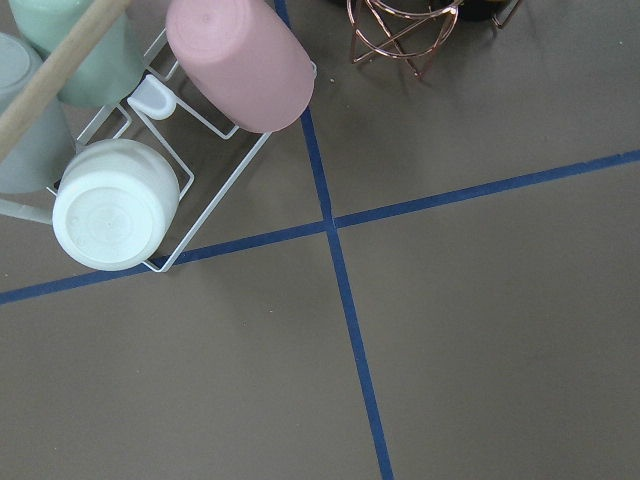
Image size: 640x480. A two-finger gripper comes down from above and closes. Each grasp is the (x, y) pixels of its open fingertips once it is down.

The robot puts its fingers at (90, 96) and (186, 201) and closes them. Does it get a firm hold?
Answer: No

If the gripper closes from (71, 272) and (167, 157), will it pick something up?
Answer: Yes

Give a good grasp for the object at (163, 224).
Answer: [[52, 177], [187, 216]]

